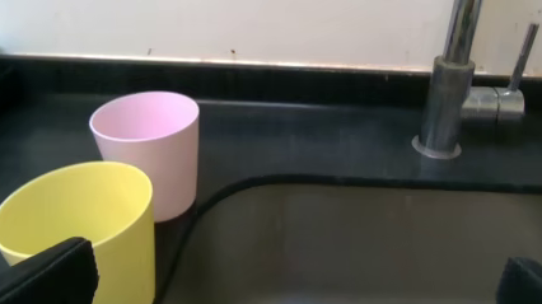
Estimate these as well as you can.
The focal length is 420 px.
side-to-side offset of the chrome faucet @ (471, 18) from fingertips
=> Approximately 14.3 centimeters right.
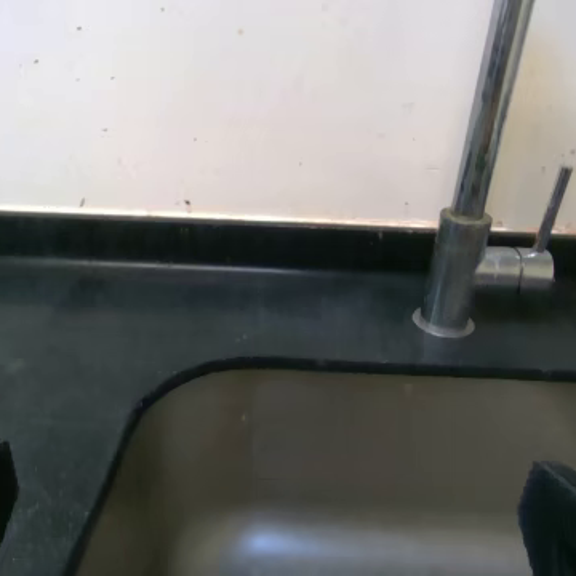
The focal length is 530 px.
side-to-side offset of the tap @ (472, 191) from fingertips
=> Approximately 13.6 centimeters right.
